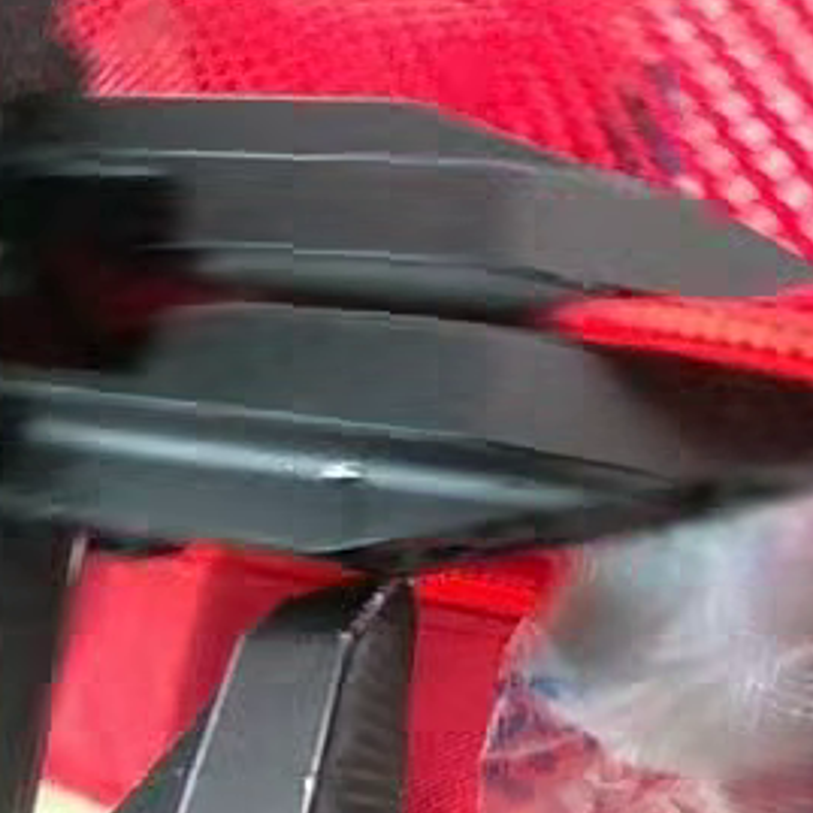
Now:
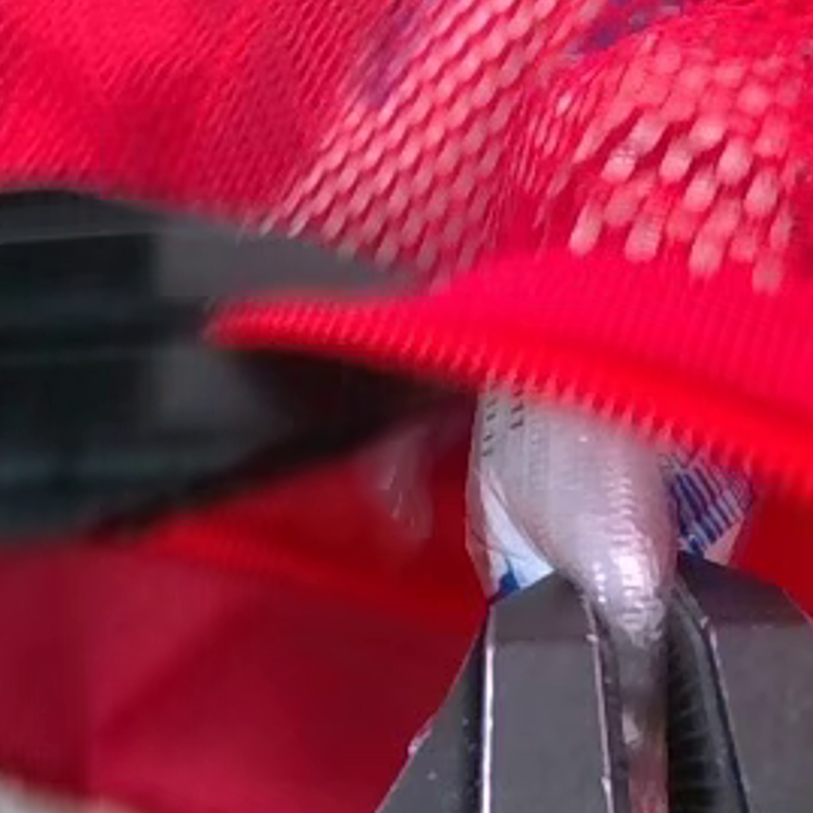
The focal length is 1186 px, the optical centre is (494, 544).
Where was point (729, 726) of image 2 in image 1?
on the gripper
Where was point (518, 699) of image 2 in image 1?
moved
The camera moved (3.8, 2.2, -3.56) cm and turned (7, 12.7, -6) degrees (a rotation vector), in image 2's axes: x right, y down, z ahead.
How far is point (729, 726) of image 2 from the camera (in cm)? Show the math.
Same point in image 1: it moves with the camera, so can't triangulate
Estimated depth ≈ 7.0 cm
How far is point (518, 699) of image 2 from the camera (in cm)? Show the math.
Same point in image 1: it moved, so can't triangulate
Estimated depth ≈ 7.0 cm
